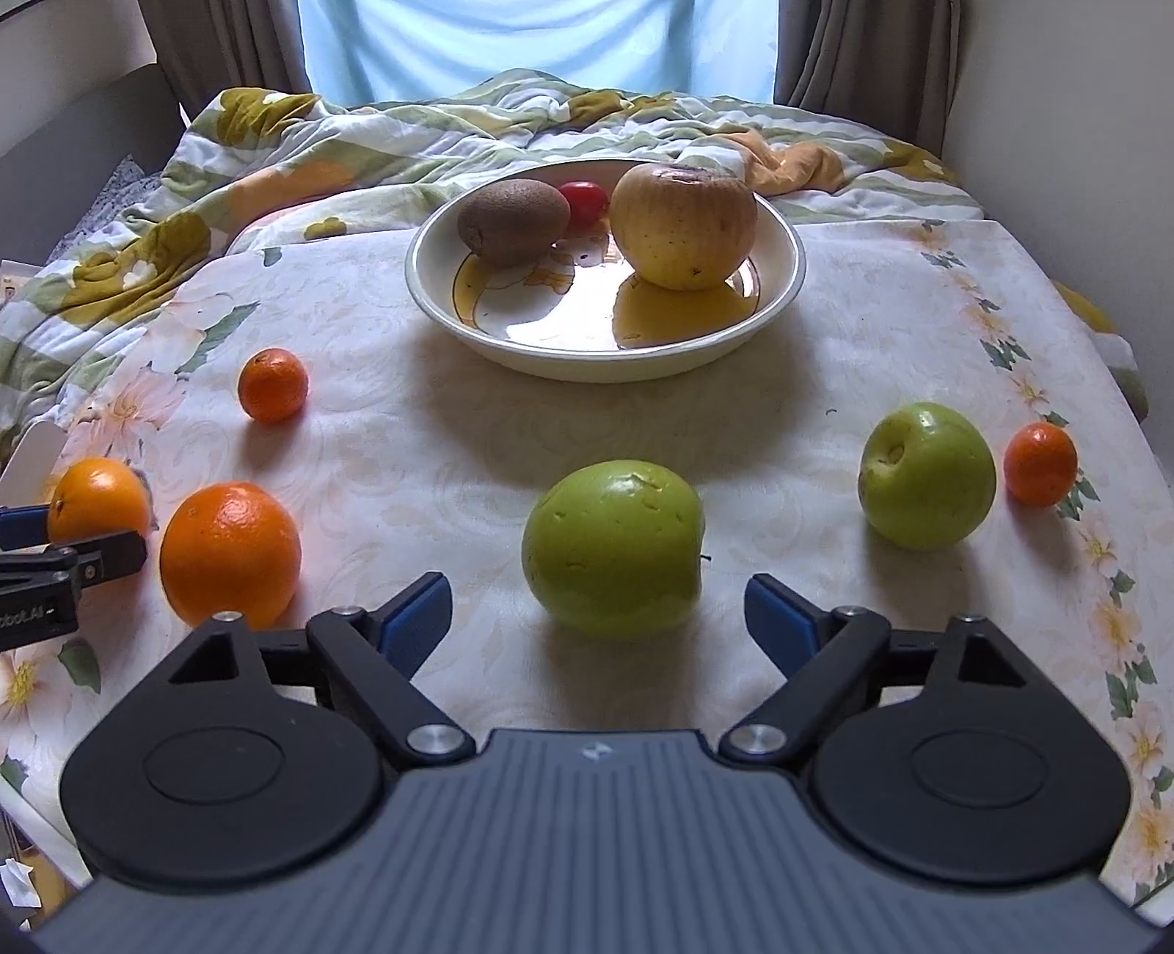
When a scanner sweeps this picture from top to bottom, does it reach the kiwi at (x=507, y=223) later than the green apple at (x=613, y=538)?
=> No.
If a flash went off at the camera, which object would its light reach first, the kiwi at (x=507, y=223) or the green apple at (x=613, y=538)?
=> The green apple.
